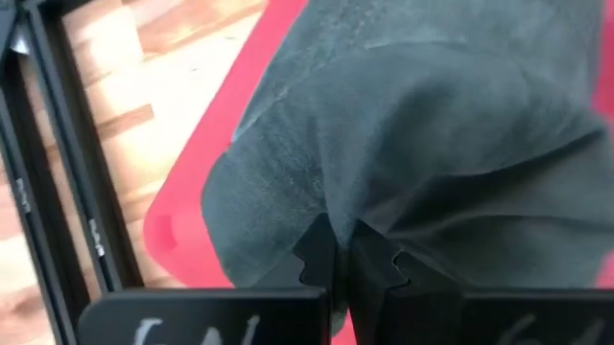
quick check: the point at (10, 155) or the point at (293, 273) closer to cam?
the point at (293, 273)

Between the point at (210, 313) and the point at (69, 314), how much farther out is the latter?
20.8 centimeters

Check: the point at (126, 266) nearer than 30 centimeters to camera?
yes

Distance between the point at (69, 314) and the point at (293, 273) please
27.3 centimeters

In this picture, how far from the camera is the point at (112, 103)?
23.7 centimeters

